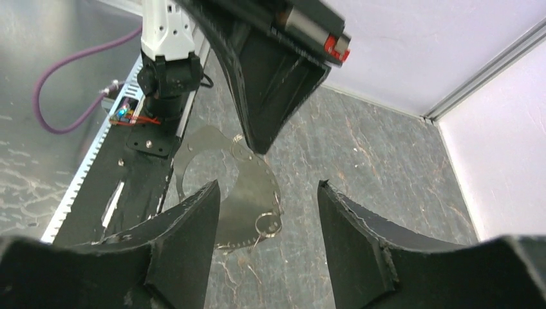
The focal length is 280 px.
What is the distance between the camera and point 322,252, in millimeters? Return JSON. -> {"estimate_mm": 491}
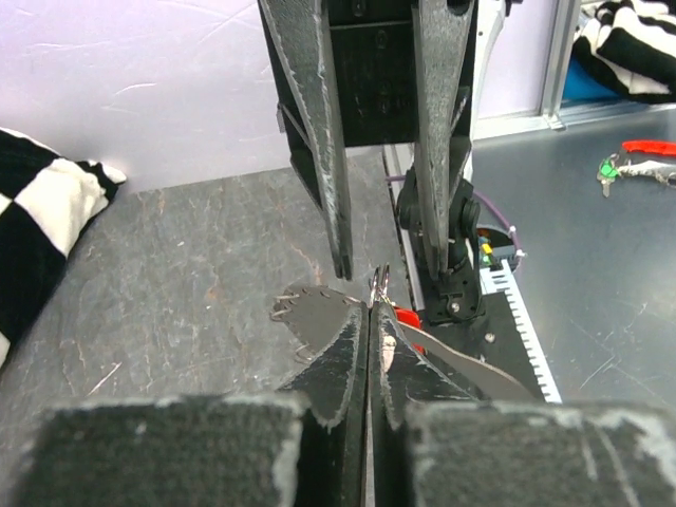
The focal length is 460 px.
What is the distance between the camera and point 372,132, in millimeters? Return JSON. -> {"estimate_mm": 192}
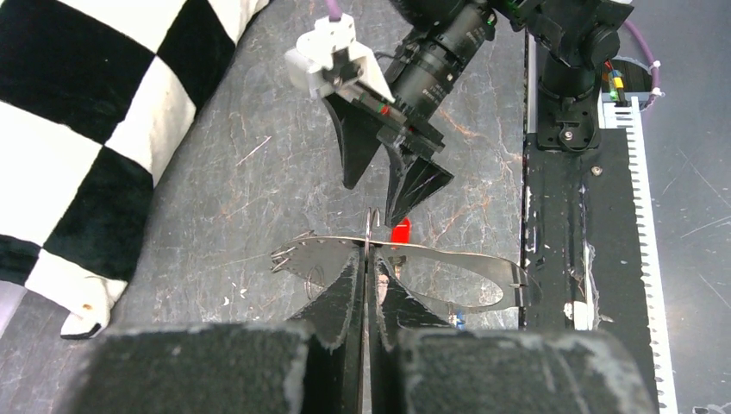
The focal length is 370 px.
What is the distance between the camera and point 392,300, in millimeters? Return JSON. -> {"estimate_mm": 92}
